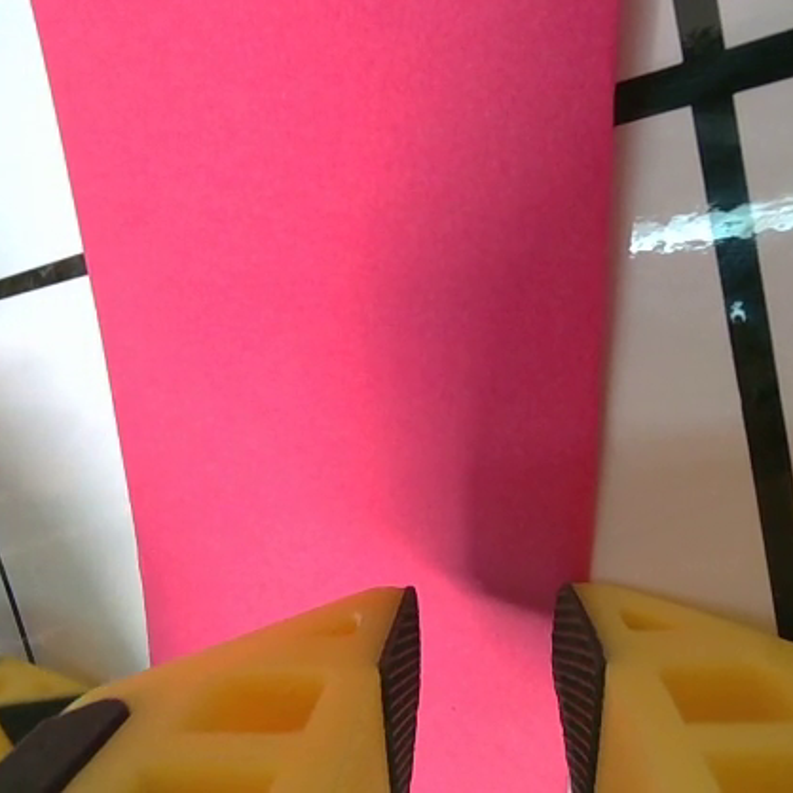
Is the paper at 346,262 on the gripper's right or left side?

left

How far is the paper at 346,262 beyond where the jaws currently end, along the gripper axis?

~1.0 inches

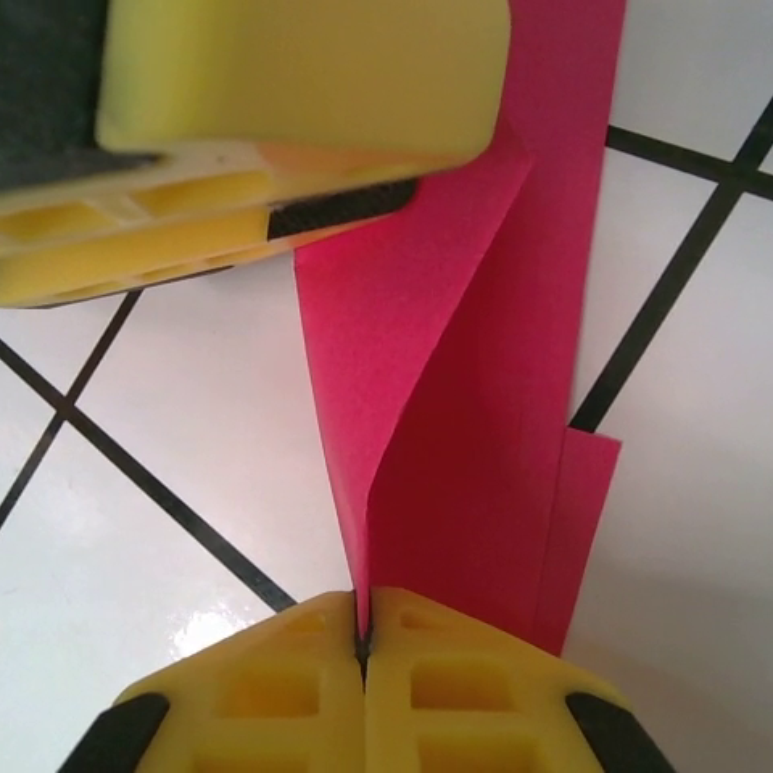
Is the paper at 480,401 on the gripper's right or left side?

right

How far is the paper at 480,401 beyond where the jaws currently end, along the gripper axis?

~1.0 inches

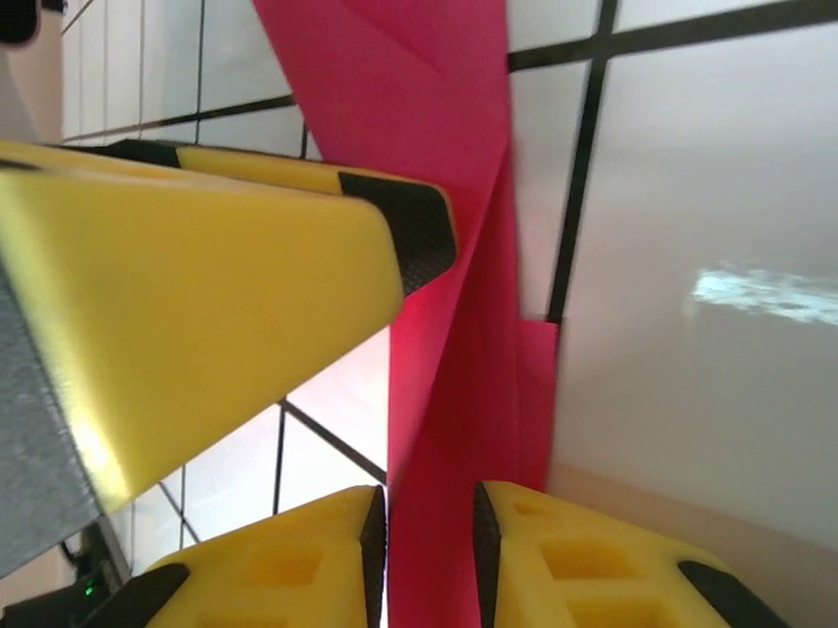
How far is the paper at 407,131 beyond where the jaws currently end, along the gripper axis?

~2.2 inches

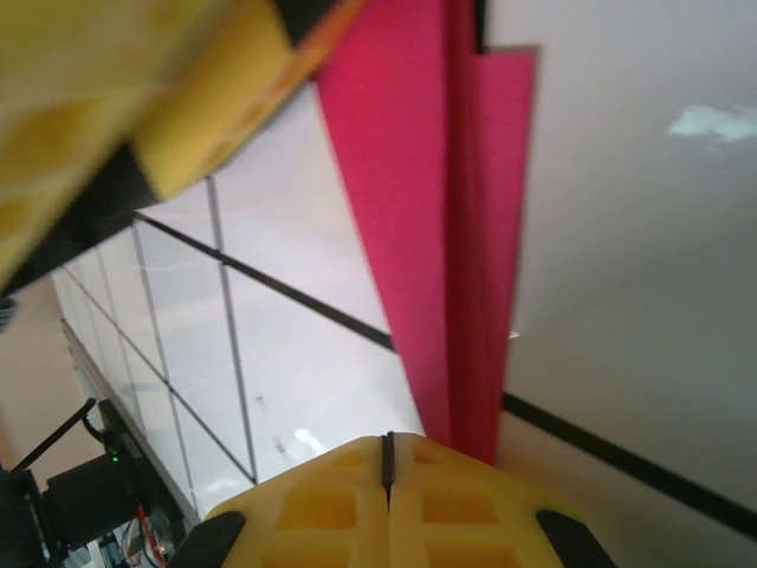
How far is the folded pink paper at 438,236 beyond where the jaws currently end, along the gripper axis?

~0.3 inches

